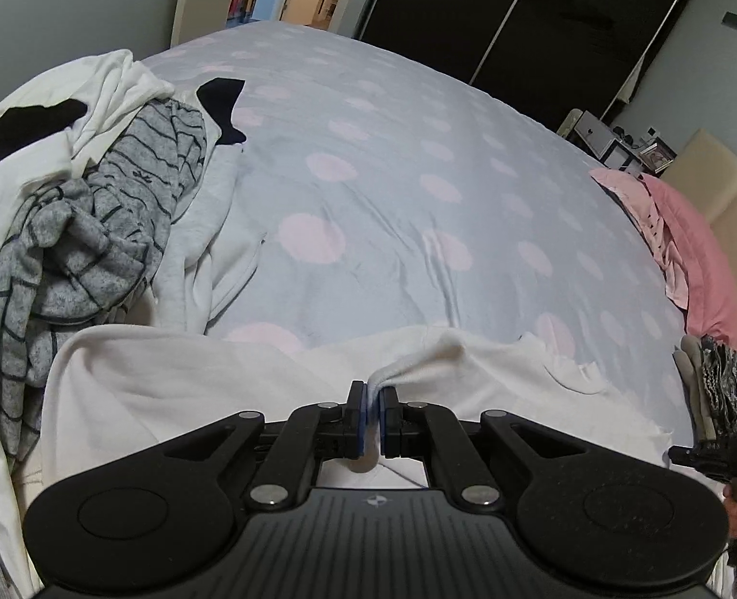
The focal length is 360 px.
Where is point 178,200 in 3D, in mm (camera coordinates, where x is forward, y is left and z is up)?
(273, 164, 85)

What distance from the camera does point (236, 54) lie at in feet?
2.281

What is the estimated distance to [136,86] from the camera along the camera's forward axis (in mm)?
247

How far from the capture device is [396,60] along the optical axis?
106.6 centimetres

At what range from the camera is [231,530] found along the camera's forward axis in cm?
4.9

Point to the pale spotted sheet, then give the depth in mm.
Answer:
[398,175], 520 mm

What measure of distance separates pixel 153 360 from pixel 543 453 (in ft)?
0.673

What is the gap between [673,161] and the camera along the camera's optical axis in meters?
1.221

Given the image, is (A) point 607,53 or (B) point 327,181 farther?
(A) point 607,53

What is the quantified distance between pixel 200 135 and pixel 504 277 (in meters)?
0.402

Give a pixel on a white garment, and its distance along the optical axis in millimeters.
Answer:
(229,382), 232 millimeters

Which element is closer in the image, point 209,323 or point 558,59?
point 209,323

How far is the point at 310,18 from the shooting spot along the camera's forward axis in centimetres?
265.5

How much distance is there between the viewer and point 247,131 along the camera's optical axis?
471mm

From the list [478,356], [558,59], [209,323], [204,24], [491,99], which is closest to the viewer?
[209,323]

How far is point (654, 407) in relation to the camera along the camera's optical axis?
41.8 centimetres

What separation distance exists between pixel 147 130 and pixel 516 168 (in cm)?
75.6

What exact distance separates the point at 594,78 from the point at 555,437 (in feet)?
8.456

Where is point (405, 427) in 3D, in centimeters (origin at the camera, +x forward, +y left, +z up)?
(10.5, -1.1, -3.9)
